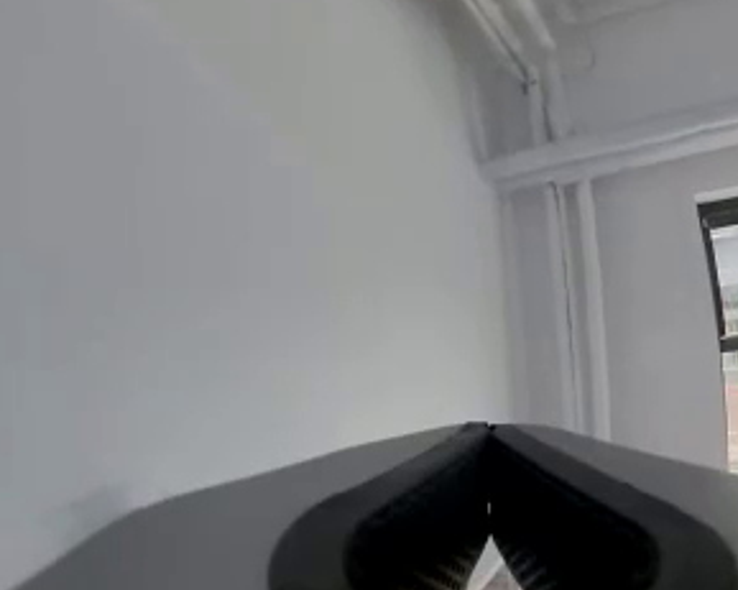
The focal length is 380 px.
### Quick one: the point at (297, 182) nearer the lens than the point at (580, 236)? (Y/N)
Y

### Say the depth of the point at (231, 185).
about 94cm

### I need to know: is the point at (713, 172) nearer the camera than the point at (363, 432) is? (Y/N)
N

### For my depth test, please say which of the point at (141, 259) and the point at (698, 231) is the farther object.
the point at (698, 231)

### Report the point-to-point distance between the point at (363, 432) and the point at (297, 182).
about 76cm

